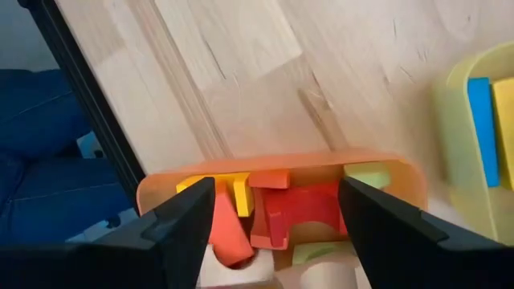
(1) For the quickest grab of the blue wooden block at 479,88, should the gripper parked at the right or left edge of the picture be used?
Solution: Right
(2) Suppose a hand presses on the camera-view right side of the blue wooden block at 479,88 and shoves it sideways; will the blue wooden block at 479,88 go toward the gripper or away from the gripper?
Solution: Toward the gripper
